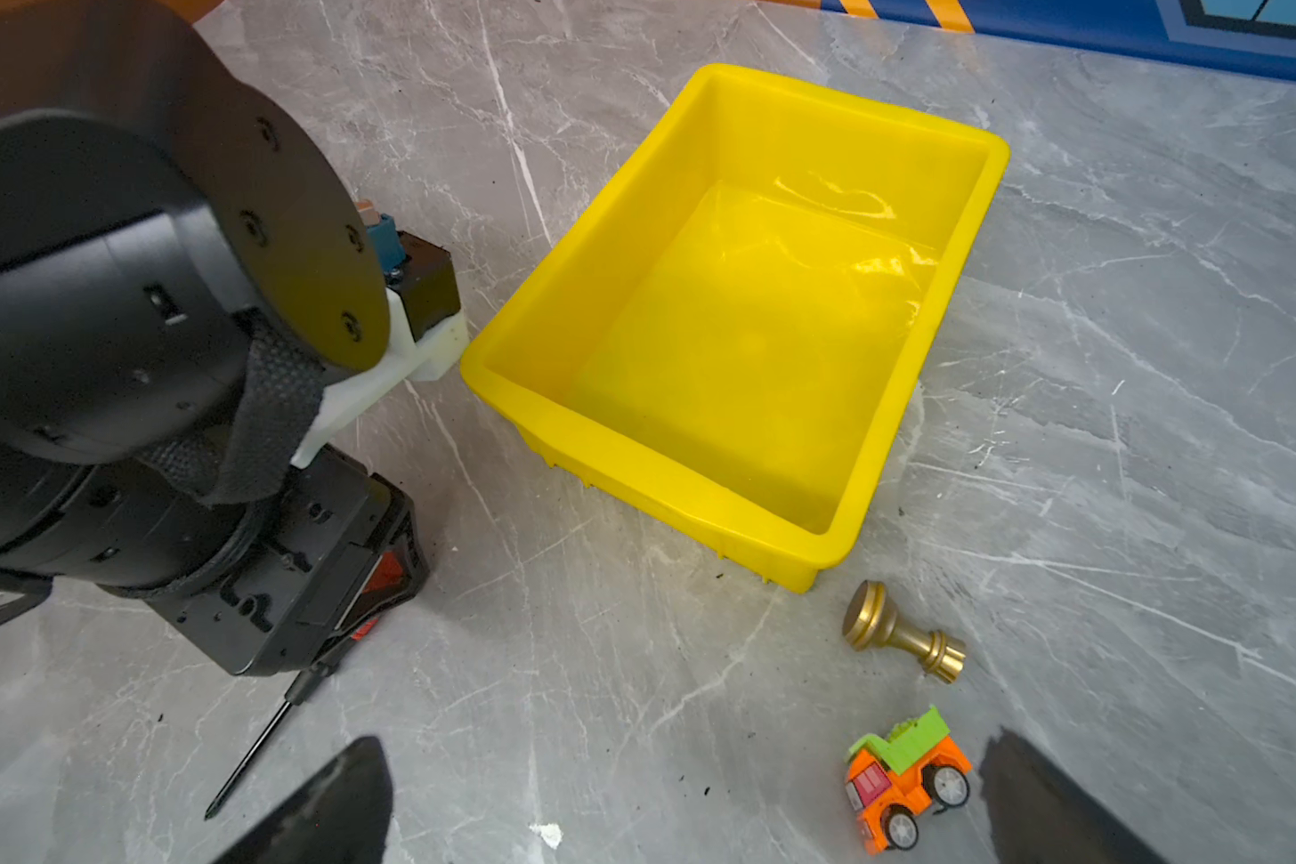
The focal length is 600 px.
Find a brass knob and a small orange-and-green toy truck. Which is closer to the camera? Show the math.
Brass knob: at (900, 633), depth ≈ 24.6 cm
Small orange-and-green toy truck: at (904, 779), depth ≈ 21.4 cm
Depths: 21.4 < 24.6
Closer to the camera: small orange-and-green toy truck
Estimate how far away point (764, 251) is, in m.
0.375
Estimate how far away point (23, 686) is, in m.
0.278
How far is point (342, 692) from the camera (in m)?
0.267
